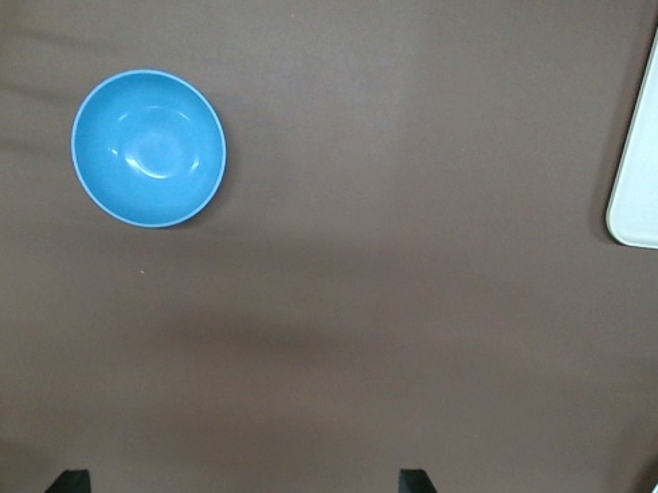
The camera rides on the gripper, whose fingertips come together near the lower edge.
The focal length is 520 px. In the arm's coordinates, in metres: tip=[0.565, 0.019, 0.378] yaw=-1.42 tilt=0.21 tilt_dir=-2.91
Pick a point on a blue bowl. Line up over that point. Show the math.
Blue bowl: at (148, 148)
Spot straight below the gripper: (262, 236)
Gap right in the picture ≈ -0.105 m
Gap up in the picture ≈ 0.090 m
Picture right, in the arm's axes = (cos(yaw), sin(yaw)) = (cos(-1.42), sin(-1.42)) = (0.150, -0.989)
Picture up, in the arm's axes = (-sin(yaw), cos(yaw)) = (0.989, 0.150)
Move = gap right · picture right + gap up · picture up = -0.105 · (0.150, -0.989) + 0.090 · (0.989, 0.150) = (0.073, 0.117) m
Goal = tip + move = (0.565, 0.019) + (0.073, 0.117) = (0.638, 0.136) m
Length of the move = √(0.073² + 0.117²) = 0.138 m
Lined up to begin with (within 0.02 m)? 0.138 ≥ 0.02, so no
